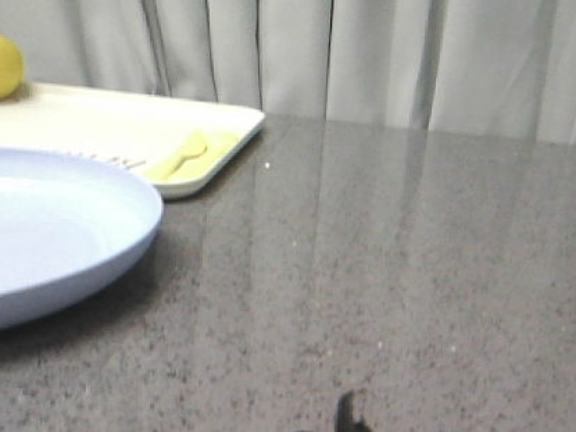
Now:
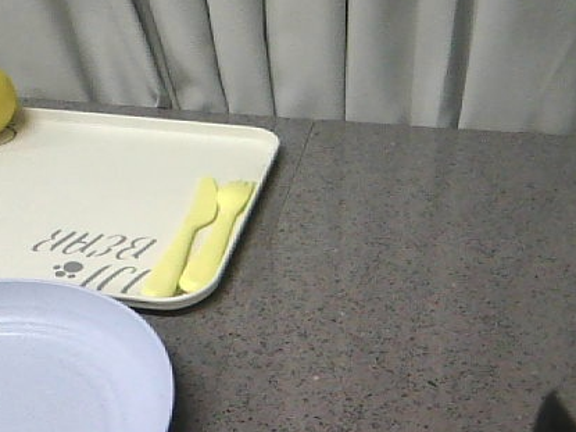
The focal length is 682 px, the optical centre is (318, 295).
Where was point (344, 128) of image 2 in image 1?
[324, 123]
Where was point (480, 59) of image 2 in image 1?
[449, 63]
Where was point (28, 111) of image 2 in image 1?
[31, 85]
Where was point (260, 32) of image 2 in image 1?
[253, 32]
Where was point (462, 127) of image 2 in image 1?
[432, 129]
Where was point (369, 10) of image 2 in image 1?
[352, 14]
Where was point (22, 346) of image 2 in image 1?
[15, 202]
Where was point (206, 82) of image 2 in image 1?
[199, 77]
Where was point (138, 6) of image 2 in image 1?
[144, 1]
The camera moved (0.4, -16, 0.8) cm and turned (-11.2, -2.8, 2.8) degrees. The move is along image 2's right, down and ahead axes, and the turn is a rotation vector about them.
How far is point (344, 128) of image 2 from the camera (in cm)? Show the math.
In image 1: (324, 123)
Lens distortion: small
With the camera's turn undone = (324, 123) rotated by (11.2, 2.8, -2.8) degrees = (347, -29)
Disparity in y = -29 - 128 = -157 px
Pixels from centre = -29 - 295 = -324 px
Depth = (focal length × move down - pixels from centre × move ahead) / disparity = (682 × (-16) - (-324) × 0.8) / (-157) = (-10912 - (-259.2)) / (-157) = -10652.8 / (-157) = 67.9 cm
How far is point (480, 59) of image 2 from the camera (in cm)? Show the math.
In image 1: (449, 63)
Lens distortion: small
With the camera's turn undone = (449, 63) rotated by (11.2, 2.8, -2.8) degrees = (482, -110)
Disparity in y = -110 - 59 = -169 px
Pixels from centre = -110 - 295 = -405 px
Depth = (focal length × move down - pixels from centre × move ahead) / disparity = (682 × (-16) - (-405) × 0.8) / (-169) = (-10912 - (-324)) / (-169) = -10588 / (-169) = 62.7 cm
